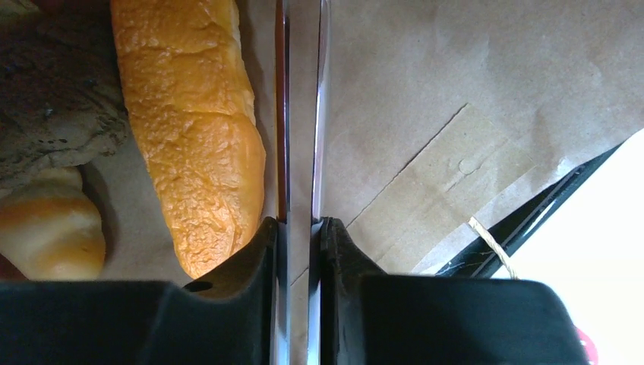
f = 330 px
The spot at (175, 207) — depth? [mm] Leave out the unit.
155
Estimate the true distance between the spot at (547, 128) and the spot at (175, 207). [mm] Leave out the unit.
191
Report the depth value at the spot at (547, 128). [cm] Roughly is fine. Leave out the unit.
17
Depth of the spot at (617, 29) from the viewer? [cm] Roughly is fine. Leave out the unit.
16
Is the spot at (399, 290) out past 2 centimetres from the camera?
yes
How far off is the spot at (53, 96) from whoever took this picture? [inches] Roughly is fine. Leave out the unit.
6
